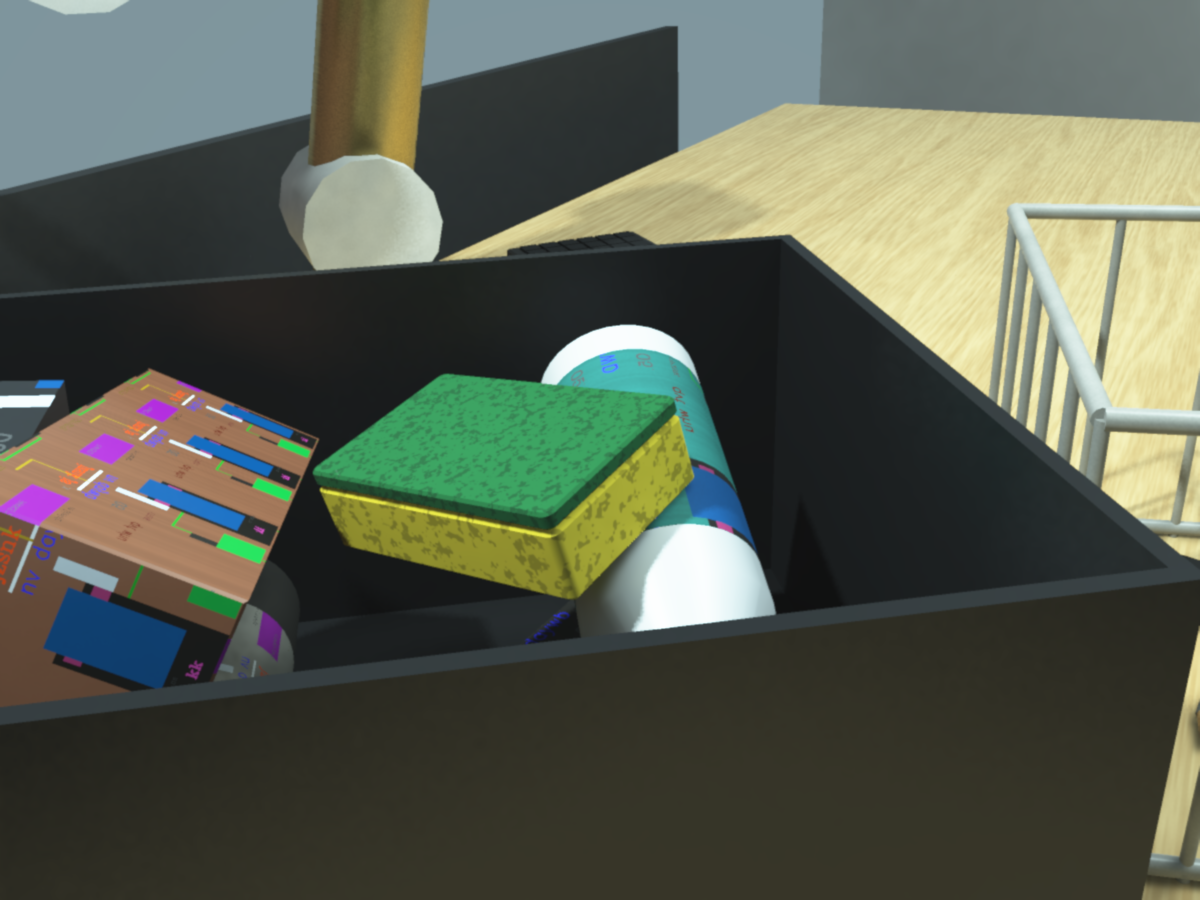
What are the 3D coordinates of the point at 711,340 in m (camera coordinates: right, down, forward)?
(0.050, -0.049, 0.537)

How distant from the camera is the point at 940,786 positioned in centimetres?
27.2

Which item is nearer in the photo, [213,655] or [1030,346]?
[213,655]

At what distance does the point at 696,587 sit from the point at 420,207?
0.570 metres

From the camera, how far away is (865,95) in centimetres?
489.7

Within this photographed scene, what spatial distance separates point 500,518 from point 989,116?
5.220ft

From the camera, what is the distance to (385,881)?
10.12 inches

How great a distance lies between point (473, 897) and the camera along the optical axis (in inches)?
10.35

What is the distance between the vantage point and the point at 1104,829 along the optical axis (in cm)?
28.6

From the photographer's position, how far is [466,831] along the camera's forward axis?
25.5cm

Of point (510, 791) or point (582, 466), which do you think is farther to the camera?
point (582, 466)

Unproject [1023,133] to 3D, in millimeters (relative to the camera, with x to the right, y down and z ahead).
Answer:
(572, -427, 1611)

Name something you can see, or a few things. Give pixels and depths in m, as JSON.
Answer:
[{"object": "box", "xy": [136, 539], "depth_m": 0.286}]

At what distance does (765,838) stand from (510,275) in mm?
299

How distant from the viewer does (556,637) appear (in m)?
0.490

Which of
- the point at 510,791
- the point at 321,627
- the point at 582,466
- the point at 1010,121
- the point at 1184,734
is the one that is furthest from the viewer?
the point at 1010,121

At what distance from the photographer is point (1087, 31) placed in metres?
3.605

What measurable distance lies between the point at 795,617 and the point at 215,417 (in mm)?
265
